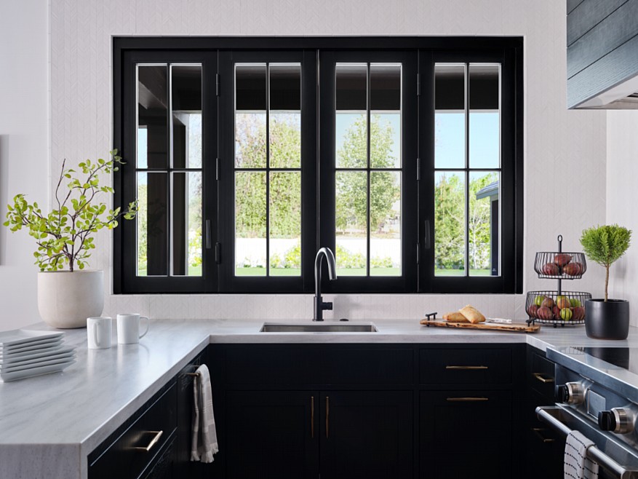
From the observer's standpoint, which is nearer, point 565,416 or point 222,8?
point 565,416

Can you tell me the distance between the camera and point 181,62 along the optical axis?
10.6 ft

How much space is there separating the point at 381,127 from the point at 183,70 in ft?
3.80

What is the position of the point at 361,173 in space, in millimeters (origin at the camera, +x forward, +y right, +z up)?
(3240, 237, 370)

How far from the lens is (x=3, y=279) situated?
317cm

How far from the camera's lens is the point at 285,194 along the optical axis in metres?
3.23

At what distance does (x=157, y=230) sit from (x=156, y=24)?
113cm

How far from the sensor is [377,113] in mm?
3237

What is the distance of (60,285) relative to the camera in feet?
8.61

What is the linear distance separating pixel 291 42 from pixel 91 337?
1.94m

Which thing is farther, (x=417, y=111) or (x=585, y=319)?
(x=417, y=111)

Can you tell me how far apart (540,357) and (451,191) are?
1.12m

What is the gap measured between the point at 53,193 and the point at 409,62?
2.08 m

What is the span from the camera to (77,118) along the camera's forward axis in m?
3.14

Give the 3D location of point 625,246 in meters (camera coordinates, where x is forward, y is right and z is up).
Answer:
(2.56, 1.36, -0.03)

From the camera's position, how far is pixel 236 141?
323 centimetres

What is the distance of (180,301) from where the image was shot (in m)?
3.15

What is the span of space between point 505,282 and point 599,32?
1566 mm

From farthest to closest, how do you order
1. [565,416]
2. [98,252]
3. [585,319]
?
[98,252], [585,319], [565,416]

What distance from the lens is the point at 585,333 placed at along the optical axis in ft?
8.57

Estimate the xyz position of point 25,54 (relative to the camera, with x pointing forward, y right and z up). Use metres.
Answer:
(3.17, -1.62, 1.02)

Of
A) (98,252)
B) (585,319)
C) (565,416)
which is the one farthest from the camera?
(98,252)

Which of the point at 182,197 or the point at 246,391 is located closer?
the point at 246,391
